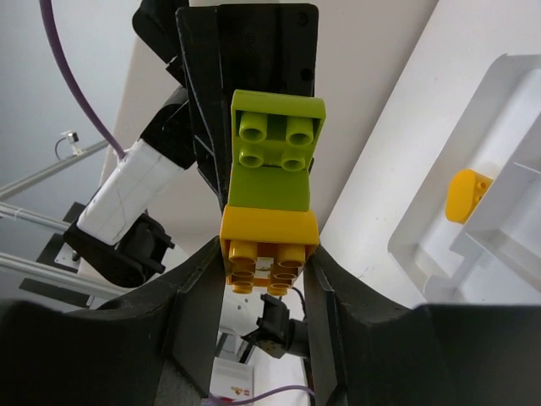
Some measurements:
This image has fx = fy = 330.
Question: Depth order question: does point (517, 242) come after point (370, 202) going away from the camera?
a. No
b. Yes
Answer: a.

Question: Along the viewing direction, how far away is point (451, 350)?
a. 3cm
b. 2cm
Answer: a.

Question: How far does point (229, 340) lie from the point of view of this shot?
a. 75cm
b. 39cm
c. 144cm
d. 20cm
Answer: c.

Question: Which is further into the scene, point (231, 210) or point (187, 222)?
a. point (231, 210)
b. point (187, 222)
Answer: b.

Question: Work out how far point (486, 139) is from the camera's viewpoint.
a. 65cm
b. 40cm
Answer: b.

Question: Checking: how far is point (229, 340) from point (451, 350)?
a. 306cm
b. 79cm
c. 155cm
Answer: c.

